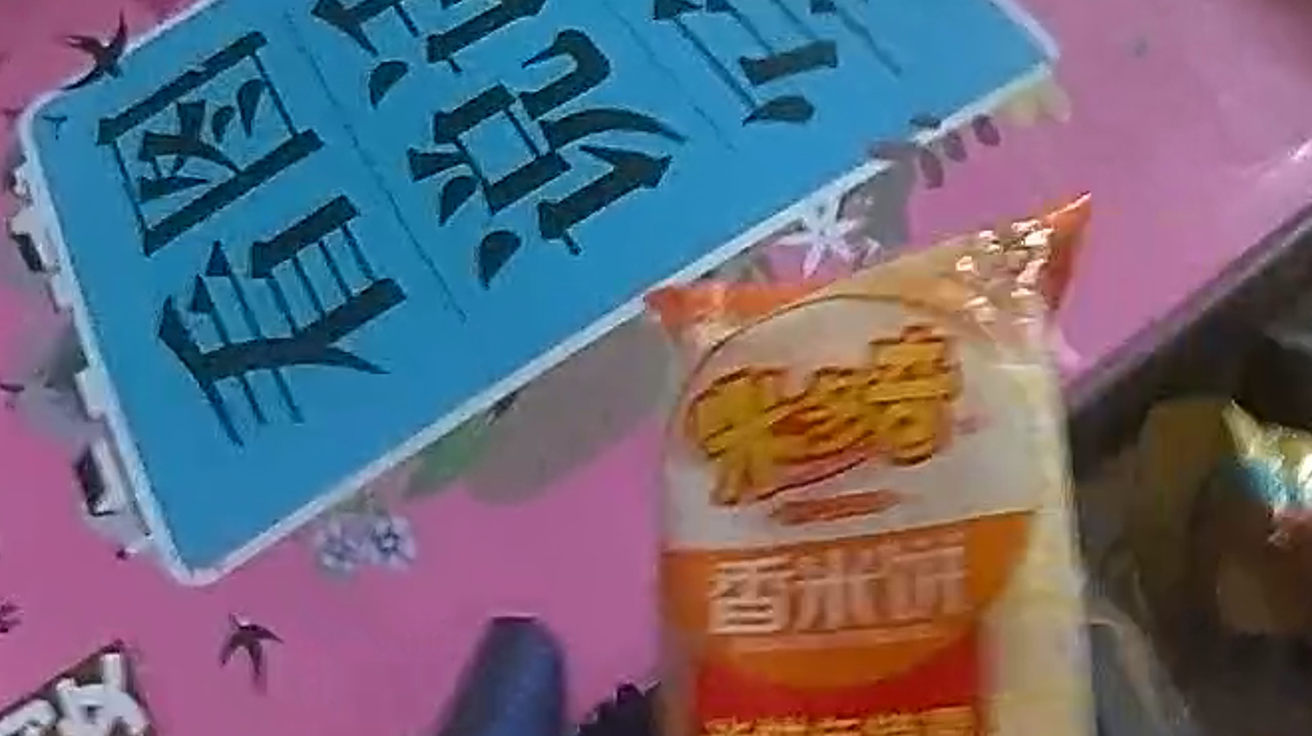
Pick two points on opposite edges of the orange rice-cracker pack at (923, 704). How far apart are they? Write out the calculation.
Physical size ≈ 3.5 cm
Edge pixels: (663, 711), (1091, 700)
Apparent size = √((1091 − 663)² + (711 − 700)²) = 428 px
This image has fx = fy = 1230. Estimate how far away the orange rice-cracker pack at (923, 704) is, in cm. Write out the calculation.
Depth = focal length × physical size / apparent size = 1230 × 3.5 / 428 = 10.1 cm
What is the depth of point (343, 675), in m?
0.157
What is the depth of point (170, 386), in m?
0.179
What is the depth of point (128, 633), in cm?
15.9
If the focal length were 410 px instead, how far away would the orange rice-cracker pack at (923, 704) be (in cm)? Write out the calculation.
Depth = focal length × physical size / apparent size = 410 × 3.5 / 428 = 3.4 cm
